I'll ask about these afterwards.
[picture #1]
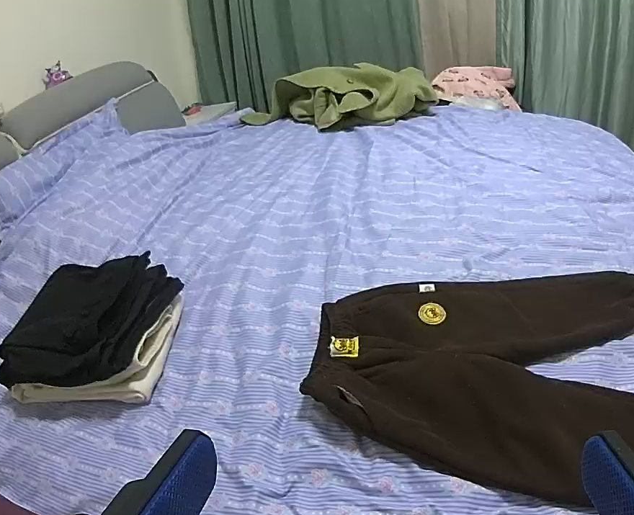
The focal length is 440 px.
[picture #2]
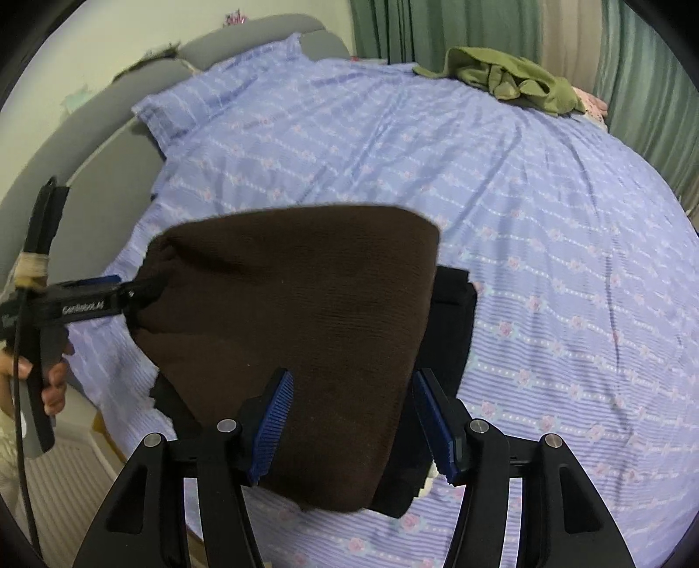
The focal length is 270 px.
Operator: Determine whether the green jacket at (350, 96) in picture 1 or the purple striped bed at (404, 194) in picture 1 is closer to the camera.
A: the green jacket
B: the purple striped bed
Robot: B
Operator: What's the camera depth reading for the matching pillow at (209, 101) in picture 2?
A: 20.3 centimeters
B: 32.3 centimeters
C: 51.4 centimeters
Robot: C
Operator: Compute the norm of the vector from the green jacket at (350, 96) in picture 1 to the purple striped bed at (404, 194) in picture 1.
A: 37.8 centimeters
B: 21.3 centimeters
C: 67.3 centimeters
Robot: C
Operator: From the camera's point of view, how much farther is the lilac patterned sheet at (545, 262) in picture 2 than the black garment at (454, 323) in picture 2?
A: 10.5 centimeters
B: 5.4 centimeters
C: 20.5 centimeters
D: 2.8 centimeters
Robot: A
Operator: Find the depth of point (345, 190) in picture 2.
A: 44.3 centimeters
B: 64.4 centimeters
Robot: A
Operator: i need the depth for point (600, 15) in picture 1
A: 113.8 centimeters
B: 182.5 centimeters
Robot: B
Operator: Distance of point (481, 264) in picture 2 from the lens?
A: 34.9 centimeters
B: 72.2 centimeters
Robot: A
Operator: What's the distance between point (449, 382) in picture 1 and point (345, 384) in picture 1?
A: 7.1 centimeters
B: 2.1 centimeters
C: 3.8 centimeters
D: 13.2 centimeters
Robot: D
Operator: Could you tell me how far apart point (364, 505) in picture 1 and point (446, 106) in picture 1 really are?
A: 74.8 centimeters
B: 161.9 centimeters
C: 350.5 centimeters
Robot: B
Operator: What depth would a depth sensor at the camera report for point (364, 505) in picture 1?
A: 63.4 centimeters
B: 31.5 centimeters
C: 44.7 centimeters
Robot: C
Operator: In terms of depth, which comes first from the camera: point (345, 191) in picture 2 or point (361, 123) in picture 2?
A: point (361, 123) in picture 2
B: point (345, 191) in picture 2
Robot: B
